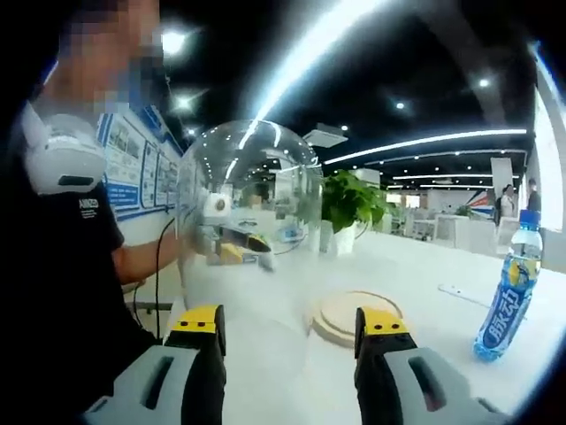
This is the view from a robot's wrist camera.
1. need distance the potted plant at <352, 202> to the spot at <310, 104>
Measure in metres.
3.05
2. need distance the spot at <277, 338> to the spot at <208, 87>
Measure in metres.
3.42
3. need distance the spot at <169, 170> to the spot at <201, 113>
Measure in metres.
1.52
